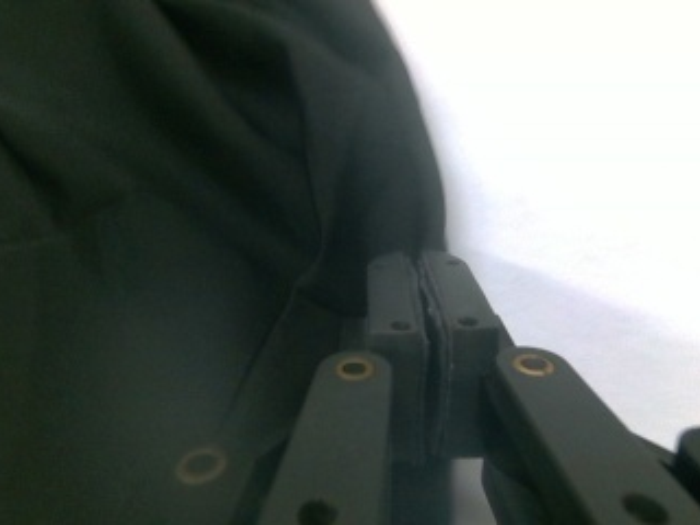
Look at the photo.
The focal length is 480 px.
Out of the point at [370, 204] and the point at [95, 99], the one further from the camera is the point at [95, 99].
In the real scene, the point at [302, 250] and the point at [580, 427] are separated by 112 mm, point to point.
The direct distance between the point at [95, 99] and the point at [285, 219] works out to 89 mm.
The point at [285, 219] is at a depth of 159 mm.
